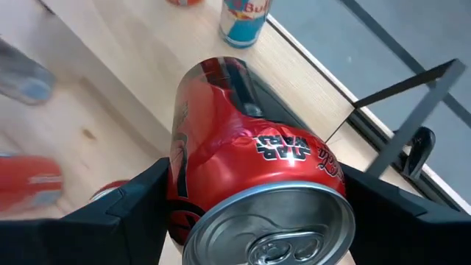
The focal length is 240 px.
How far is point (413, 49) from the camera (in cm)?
143.2
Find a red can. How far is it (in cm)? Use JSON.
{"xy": [262, 213], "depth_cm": 6.5}
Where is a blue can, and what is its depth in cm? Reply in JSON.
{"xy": [244, 13], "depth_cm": 24.3}
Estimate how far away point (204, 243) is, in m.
0.066
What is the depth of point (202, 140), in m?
0.076
